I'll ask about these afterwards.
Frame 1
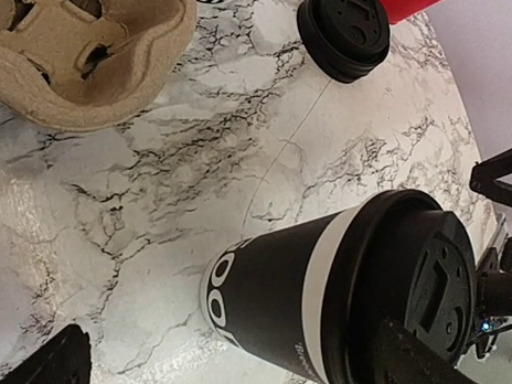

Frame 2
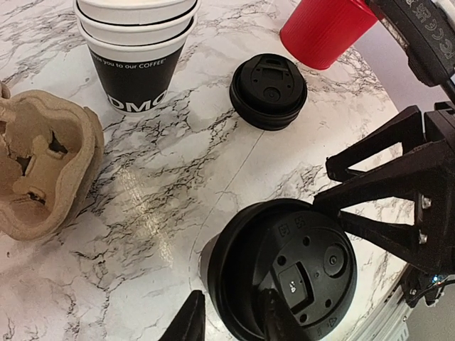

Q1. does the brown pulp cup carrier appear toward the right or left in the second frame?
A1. left

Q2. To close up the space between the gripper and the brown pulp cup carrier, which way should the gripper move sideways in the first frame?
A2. left

